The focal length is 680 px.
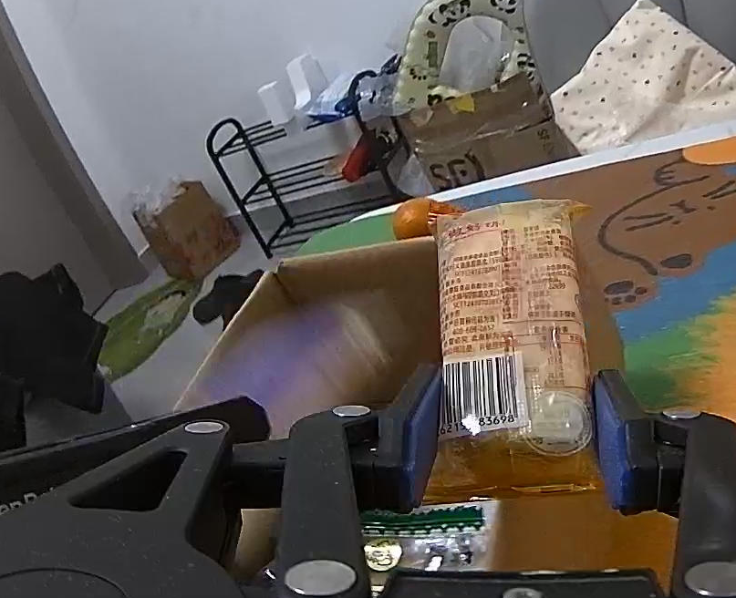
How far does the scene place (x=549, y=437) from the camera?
126 mm

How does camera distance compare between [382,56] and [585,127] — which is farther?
[382,56]

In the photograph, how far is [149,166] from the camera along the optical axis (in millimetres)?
2715

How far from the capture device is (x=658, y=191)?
437mm

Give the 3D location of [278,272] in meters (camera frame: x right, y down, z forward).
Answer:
(-0.046, -0.013, 0.347)

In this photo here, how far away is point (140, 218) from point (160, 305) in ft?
1.150

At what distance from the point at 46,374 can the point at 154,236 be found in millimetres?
1304

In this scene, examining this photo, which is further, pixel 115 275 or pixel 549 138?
pixel 115 275

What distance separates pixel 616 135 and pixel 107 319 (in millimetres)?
2439

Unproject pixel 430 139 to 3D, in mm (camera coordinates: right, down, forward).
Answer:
(163, -427, 1790)

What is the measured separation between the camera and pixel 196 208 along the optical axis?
2589 millimetres

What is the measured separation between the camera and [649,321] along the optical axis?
344mm

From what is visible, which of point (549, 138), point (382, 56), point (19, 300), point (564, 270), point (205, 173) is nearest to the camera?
point (564, 270)

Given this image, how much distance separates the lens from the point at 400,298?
0.327 metres

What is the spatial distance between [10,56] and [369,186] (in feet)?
5.144

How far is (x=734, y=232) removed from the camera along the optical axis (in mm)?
365

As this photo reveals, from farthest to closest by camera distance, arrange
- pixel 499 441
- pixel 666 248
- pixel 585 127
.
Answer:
pixel 585 127
pixel 666 248
pixel 499 441

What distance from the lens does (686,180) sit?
16.99 inches

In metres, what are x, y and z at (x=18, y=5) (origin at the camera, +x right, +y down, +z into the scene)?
(-1.482, -1.099, 2.324)

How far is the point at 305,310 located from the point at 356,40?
73.56 inches

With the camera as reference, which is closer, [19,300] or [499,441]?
[499,441]

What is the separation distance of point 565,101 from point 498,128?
788 mm

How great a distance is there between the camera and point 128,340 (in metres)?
2.522
